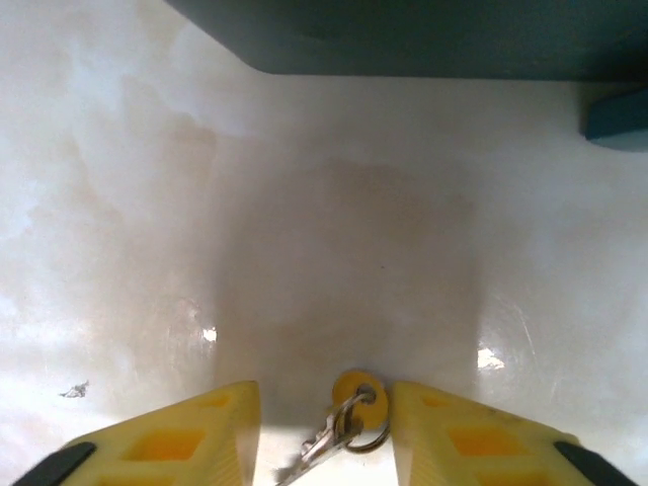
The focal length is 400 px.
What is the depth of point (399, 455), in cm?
8.3
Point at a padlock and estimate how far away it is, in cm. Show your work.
Location: (618, 116)
Edges: (614, 95), (614, 149)
Size in the image = 149 − 95 = 54 px
True size ≈ 1.0 cm
Depth = focal length × true size ÷ size in the image = 400 × 1.0 ÷ 54 = 7.4 cm
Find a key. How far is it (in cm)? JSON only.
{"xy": [322, 443], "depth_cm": 9.9}
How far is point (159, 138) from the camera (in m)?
0.09
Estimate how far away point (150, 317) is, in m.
0.10
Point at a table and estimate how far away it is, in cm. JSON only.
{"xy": [142, 203], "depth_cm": 8.9}
